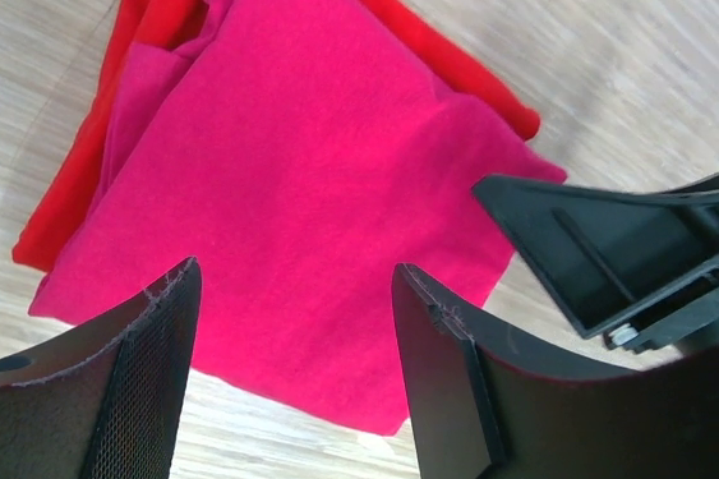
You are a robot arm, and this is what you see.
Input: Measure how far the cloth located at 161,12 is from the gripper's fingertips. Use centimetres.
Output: 14.4 centimeters
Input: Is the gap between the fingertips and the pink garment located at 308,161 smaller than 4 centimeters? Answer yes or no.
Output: no
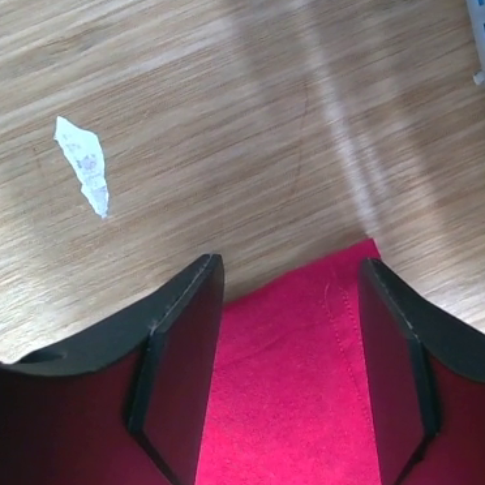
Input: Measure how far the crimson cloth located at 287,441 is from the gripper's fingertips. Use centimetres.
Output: 6.4 centimeters
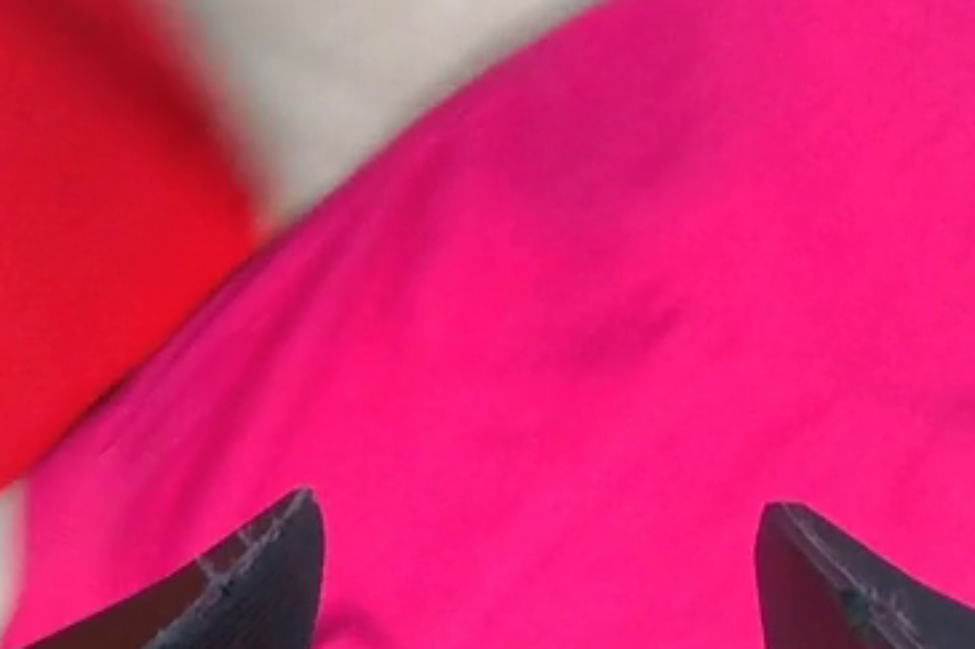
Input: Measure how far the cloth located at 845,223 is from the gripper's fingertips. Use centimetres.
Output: 15.1 centimeters
